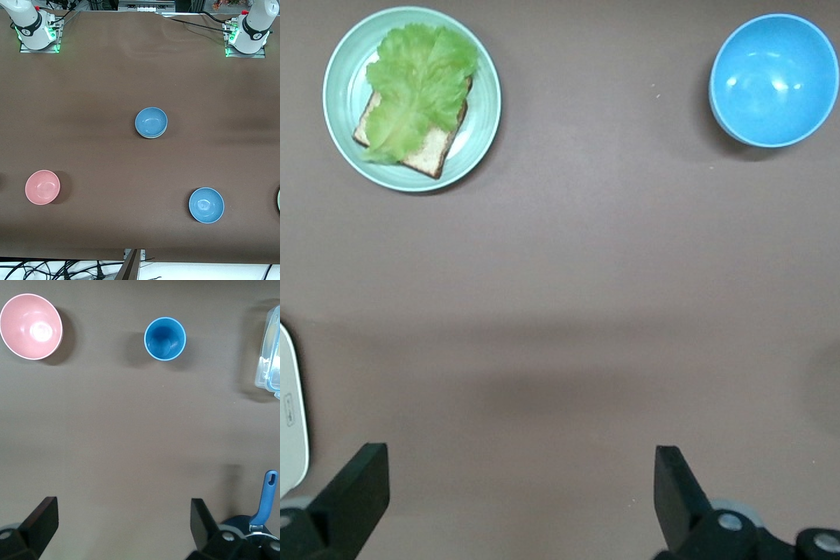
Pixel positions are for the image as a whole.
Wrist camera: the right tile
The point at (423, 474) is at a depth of fifty-seven centimetres.
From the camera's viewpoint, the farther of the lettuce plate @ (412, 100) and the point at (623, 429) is the point at (623, 429).
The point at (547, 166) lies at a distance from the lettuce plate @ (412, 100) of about sixteen centimetres.
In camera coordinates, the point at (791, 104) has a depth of fifty-one centimetres.
